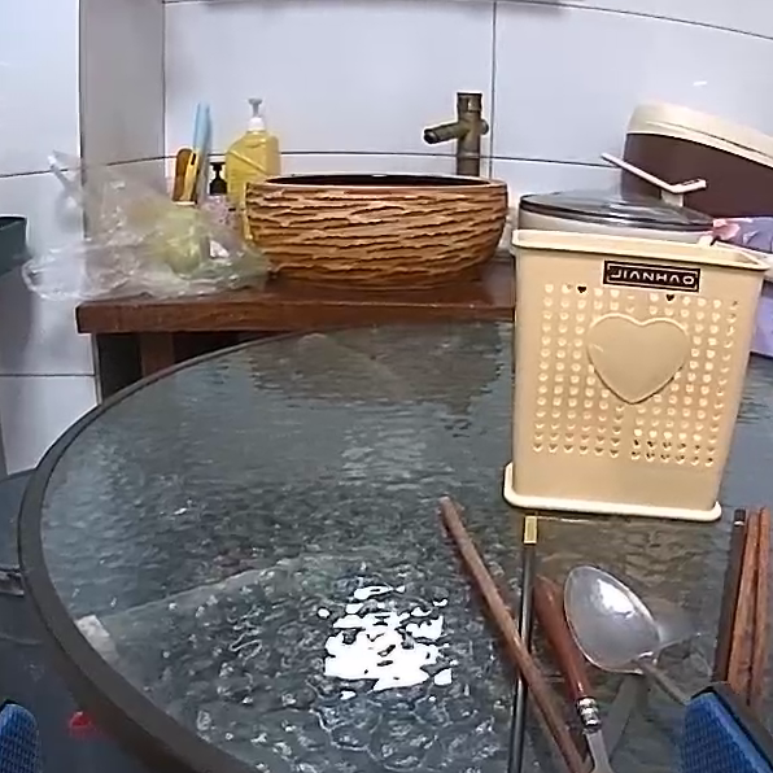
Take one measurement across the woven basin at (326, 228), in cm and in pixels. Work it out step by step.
Physical span ≈ 14.6 cm
Edges: (376, 175), (376, 285)
Span in pixels = 285 - 175 = 110 px
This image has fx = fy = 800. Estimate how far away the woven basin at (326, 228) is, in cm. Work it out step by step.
Depth = focal length × physical span / span in pixels = 800 × 14.6 / 110 = 106.2 cm
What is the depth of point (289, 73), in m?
1.299
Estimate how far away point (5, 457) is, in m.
1.164
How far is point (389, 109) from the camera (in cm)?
132.2
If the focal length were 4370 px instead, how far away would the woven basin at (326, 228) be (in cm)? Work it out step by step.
Depth = focal length × physical span / span in pixels = 4370 × 14.6 / 110 = 580.0 cm
